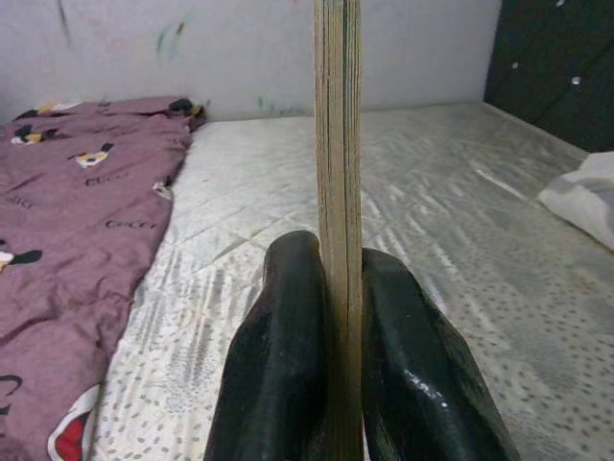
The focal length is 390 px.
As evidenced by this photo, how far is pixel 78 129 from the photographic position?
1214 mm

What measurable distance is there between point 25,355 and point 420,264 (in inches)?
23.29

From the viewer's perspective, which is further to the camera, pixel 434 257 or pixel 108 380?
pixel 434 257

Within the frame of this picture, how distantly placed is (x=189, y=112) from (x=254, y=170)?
1.390 feet

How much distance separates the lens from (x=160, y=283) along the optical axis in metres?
0.656

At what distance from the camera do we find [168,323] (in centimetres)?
58.0

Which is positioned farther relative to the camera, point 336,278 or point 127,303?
point 127,303

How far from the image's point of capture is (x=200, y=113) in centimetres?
137.0

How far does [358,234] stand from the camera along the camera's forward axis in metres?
0.081

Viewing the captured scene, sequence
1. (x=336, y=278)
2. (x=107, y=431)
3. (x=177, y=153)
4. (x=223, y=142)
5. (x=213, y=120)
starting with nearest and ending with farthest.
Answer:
(x=336, y=278), (x=107, y=431), (x=177, y=153), (x=223, y=142), (x=213, y=120)

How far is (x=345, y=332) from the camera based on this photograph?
0.262 ft

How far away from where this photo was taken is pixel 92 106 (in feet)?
4.271

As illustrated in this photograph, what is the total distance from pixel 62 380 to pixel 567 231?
2.820 feet

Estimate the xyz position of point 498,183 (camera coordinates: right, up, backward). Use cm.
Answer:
(44.7, 10.9, -92.1)

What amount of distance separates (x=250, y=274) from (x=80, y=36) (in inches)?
43.00

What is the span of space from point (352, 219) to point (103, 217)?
0.843 metres

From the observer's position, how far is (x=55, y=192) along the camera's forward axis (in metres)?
0.911

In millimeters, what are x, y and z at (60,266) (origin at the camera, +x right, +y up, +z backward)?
(-430, -63, -674)

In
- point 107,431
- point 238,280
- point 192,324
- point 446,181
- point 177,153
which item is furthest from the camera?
point 177,153

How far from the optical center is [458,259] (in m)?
0.682

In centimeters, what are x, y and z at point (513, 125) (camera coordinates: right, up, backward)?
(65.9, 33.8, -125.4)

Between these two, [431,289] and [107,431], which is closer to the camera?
[107,431]
